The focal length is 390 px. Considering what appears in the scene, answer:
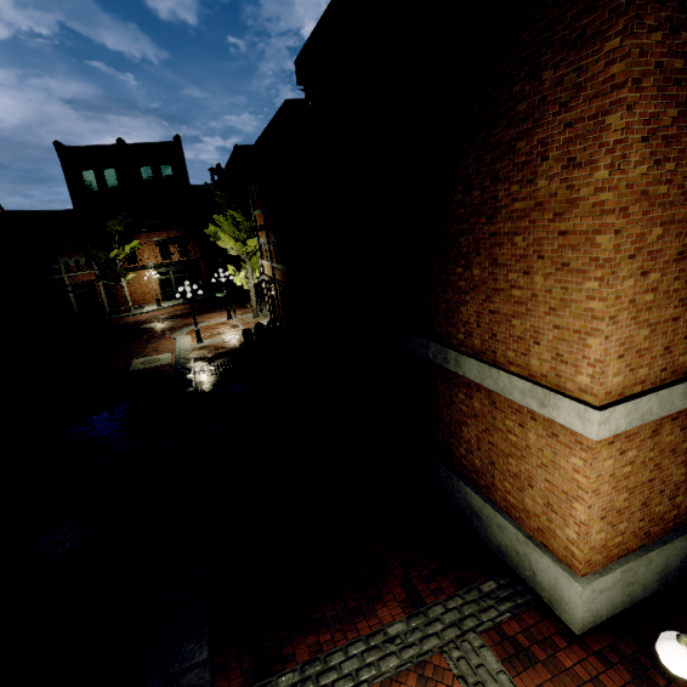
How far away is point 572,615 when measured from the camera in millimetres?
5731

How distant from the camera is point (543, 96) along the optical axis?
15.0ft

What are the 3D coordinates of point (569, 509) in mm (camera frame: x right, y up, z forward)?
(3080, -2269, 5497)

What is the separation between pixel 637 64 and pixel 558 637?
7.05 meters

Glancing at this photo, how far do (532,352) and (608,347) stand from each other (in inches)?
40.4

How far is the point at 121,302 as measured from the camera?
38.2 metres

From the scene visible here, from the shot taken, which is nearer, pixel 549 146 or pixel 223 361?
pixel 549 146

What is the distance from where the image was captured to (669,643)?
2.67 metres

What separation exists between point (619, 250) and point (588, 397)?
1750 millimetres

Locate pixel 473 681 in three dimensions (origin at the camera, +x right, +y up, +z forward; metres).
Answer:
(1.69, -4.43, 5.21)

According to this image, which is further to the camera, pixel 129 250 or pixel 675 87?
pixel 129 250

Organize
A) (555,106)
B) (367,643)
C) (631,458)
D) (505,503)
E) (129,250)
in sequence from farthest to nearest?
(129,250), (505,503), (367,643), (631,458), (555,106)

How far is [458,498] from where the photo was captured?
7.95m

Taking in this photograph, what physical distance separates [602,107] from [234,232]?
2301cm

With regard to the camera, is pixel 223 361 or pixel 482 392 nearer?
pixel 482 392

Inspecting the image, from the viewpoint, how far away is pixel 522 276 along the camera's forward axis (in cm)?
540

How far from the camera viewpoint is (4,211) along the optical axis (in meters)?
24.1

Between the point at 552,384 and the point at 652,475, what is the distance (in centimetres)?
197

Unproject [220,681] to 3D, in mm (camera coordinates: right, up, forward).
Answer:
(-1757, -4760, 5427)

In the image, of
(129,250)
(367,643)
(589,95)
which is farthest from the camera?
(129,250)

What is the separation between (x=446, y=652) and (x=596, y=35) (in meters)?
7.64

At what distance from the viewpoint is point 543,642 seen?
564 cm

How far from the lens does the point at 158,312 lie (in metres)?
35.0
